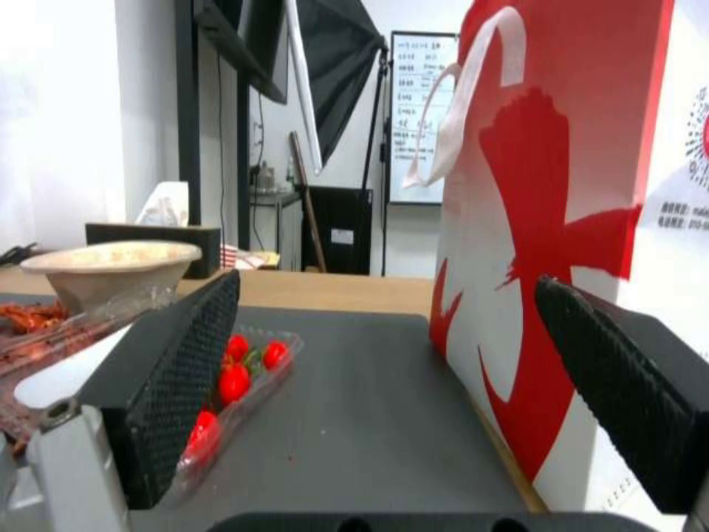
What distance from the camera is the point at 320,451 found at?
0.297m

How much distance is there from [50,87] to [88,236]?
0.285 meters

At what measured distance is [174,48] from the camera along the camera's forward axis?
0.962 meters

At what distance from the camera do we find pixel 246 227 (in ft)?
4.799

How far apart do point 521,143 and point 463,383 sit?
20.8 cm

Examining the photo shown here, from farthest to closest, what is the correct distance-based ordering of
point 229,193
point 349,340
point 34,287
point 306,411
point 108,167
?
point 229,193 > point 108,167 > point 34,287 > point 349,340 > point 306,411

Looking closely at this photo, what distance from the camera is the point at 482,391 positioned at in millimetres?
346

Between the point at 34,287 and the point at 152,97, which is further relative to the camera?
the point at 152,97

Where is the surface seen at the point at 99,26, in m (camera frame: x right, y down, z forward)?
(-0.540, -0.379, 0.745)

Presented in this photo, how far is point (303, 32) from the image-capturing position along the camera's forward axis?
1219 millimetres

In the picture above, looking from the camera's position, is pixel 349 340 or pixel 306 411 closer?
pixel 306 411

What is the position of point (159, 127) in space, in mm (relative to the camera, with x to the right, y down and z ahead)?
(-510, -271, 923)

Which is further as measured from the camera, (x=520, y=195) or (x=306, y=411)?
(x=306, y=411)

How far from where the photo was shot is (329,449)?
0.299 m

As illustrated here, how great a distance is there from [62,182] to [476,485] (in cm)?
88.6

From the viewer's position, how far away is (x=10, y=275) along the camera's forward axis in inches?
26.33

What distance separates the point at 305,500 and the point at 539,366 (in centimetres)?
18.2

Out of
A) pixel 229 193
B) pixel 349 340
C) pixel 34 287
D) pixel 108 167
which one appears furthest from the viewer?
pixel 229 193

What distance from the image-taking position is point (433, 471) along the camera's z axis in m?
0.282

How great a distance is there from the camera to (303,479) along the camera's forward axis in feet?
0.880

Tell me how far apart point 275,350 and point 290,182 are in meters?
2.313

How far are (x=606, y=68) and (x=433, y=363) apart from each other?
0.301 m

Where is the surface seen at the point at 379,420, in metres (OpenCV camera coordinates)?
(0.022, 0.109, 0.337)
